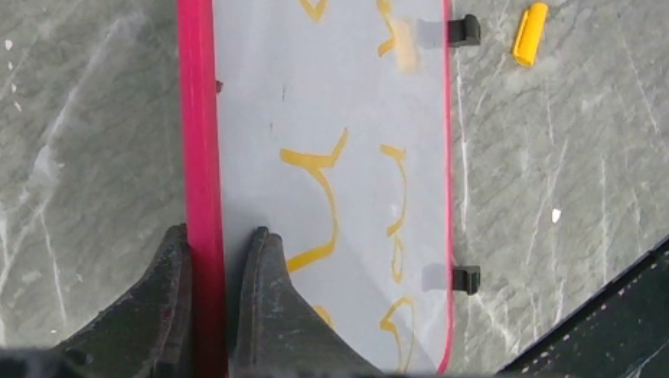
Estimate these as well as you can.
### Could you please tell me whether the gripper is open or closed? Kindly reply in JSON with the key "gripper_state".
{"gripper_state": "closed"}

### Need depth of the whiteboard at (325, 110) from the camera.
18.0 cm.

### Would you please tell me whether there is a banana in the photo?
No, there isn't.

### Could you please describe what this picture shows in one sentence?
A gripper's dark fingers are holding the pink edge of a white board with yellow marks drawn on it, over a grey marbled surface with a small yellow-orange cap-like object lying nearby.

